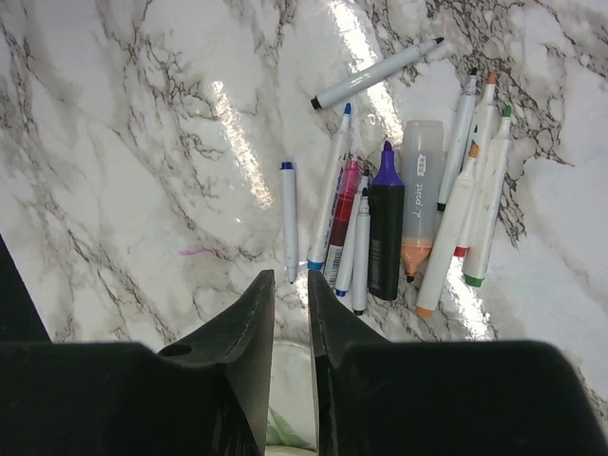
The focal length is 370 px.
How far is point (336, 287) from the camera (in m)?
0.256
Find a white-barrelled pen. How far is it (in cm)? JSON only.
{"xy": [288, 173], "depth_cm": 25.1}
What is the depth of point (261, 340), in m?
0.097
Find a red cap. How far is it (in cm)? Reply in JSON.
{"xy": [461, 252], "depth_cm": 23.3}
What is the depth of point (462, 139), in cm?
22.5
